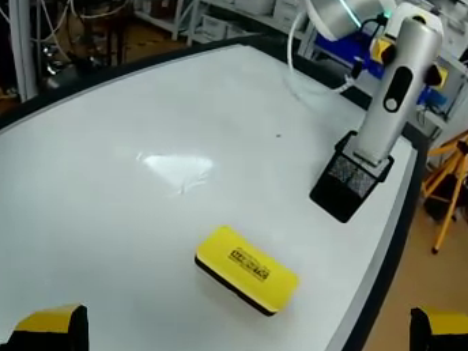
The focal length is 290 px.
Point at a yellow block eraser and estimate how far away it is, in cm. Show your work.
Location: (264, 283)
Edge pixels: (204, 241), (288, 299)
Size in pixels = sqrt((288 - 204)**2 + (299 - 241)**2) = 102 px
True size ~ 10.8 cm
Distance from the camera = focal length * true size / size in pixels = 290 * 10.8 / 102 = 30.7 cm
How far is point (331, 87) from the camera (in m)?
0.74
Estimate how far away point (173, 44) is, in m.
2.52
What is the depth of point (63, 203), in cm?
30.6
